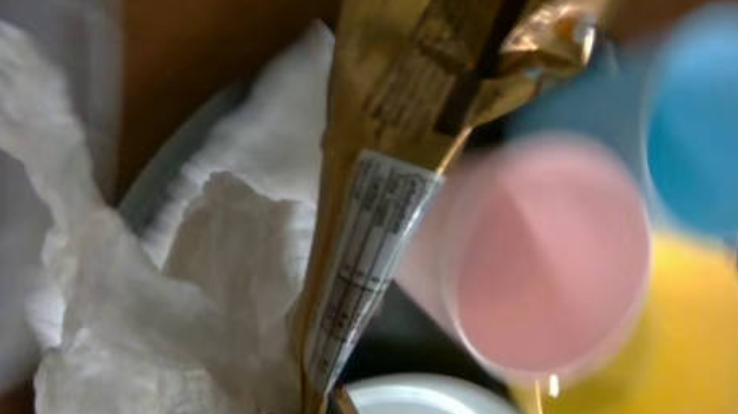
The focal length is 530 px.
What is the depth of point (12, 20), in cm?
19.4
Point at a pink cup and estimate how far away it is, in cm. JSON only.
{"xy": [526, 266], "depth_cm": 17.3}
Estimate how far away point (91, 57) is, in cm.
20.4
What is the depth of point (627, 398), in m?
0.271
